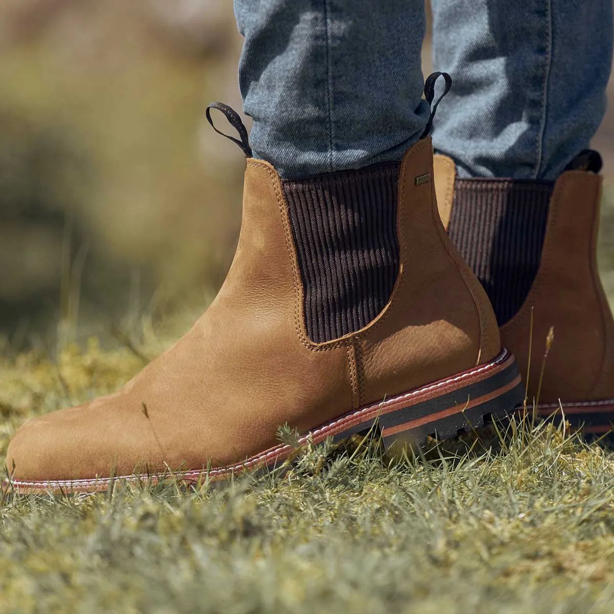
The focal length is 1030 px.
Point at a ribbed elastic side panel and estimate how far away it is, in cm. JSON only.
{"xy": [345, 245], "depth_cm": 59.6}
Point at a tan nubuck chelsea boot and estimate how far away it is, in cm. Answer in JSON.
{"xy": [298, 343], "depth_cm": 60.0}
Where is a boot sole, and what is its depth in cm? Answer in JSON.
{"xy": [384, 416], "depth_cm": 60.7}
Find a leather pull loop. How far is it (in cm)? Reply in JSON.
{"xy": [432, 97], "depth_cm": 60.9}
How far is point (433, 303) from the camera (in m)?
0.62
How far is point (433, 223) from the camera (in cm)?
61.9
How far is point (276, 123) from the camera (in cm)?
56.2
